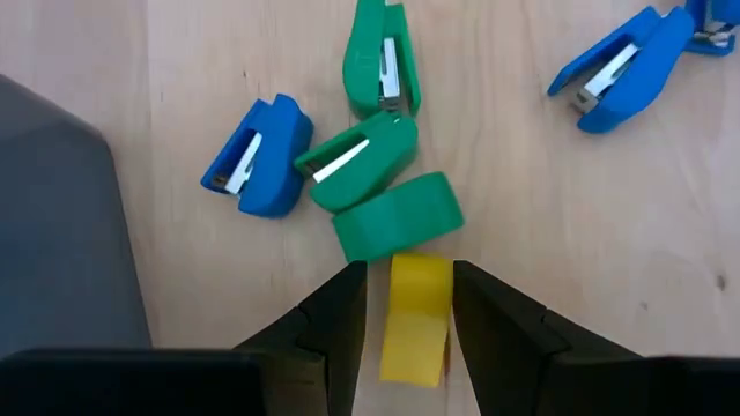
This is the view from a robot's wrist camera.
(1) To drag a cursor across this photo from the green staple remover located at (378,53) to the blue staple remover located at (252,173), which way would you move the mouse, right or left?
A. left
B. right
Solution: A. left
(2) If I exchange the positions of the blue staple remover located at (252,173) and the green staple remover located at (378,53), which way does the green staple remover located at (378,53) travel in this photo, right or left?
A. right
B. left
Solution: B. left
